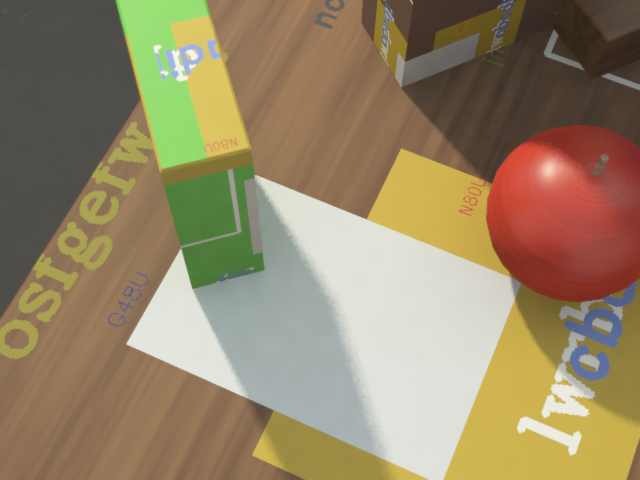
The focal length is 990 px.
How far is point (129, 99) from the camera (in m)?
1.26
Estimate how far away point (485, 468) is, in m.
0.34
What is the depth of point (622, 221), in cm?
32.6
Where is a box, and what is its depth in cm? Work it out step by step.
Position in the image: (196, 136)
Edge pixels: (153, 144), (242, 121)
Apparent size = sqrt((242 - 153)^2 + (144 - 121)^2) = 92 px
Real size ≈ 2.8 cm
Depth = focal length * real size / apparent size = 990 * 2.8 / 92 = 30.1 cm
